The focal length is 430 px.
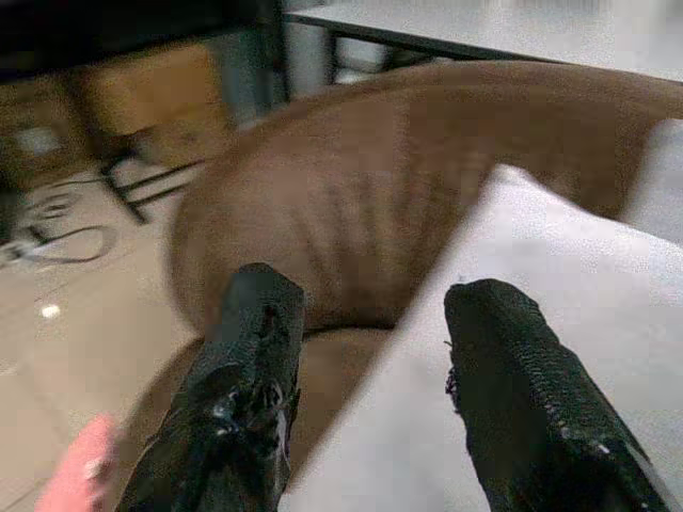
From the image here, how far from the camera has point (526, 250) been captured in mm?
268

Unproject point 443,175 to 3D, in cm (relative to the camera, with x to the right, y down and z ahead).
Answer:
(12.7, -9.6, 54.6)

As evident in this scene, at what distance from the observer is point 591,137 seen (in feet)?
1.57

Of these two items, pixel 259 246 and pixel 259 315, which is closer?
pixel 259 315

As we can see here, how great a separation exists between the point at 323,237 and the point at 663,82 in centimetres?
43.6

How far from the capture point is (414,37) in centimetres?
73.1

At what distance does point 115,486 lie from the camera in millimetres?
507

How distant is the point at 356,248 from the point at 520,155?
0.23m

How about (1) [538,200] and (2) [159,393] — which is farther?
(2) [159,393]

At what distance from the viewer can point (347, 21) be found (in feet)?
2.68

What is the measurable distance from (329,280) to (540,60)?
0.43 metres

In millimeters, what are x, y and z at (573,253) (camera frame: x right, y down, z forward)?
(132, 1, 247)

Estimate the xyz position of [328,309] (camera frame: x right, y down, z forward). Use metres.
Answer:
(-0.020, 0.083, 0.626)

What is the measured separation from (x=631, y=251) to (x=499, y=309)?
0.668 feet

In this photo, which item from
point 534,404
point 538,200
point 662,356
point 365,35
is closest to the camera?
point 534,404

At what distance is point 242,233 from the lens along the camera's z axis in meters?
0.55

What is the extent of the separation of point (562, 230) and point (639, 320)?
7.6 centimetres

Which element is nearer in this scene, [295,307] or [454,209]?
[295,307]

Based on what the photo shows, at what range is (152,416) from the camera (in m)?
0.56

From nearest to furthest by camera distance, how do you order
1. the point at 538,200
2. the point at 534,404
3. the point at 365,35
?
the point at 534,404
the point at 538,200
the point at 365,35

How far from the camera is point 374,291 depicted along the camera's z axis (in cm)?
61.4

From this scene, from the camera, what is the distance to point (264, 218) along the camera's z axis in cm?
55.3

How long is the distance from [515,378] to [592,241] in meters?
0.22
